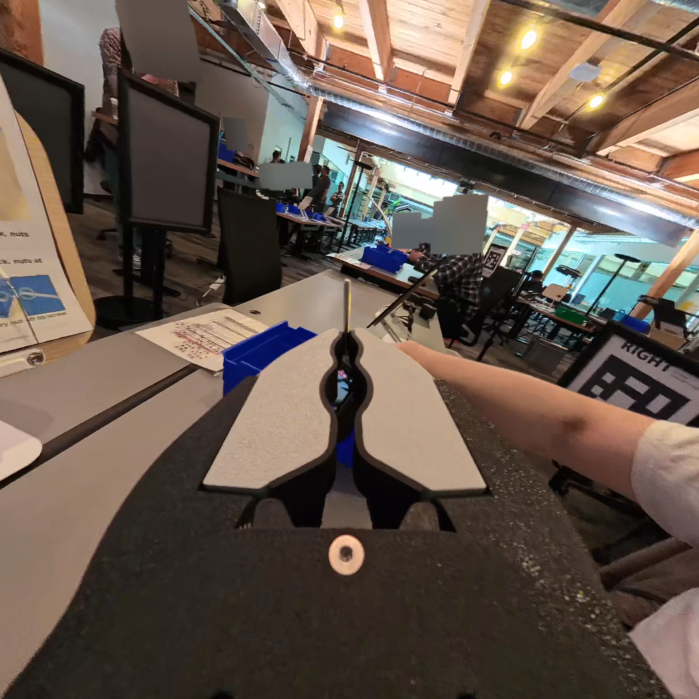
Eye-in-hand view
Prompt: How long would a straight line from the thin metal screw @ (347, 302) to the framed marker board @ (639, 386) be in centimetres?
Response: 77.2 centimeters.

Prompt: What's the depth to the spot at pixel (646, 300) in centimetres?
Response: 438.6 centimeters.

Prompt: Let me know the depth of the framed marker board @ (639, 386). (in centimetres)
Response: 61.6 centimeters.

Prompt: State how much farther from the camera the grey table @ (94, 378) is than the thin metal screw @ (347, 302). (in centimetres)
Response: 29.5 centimeters.

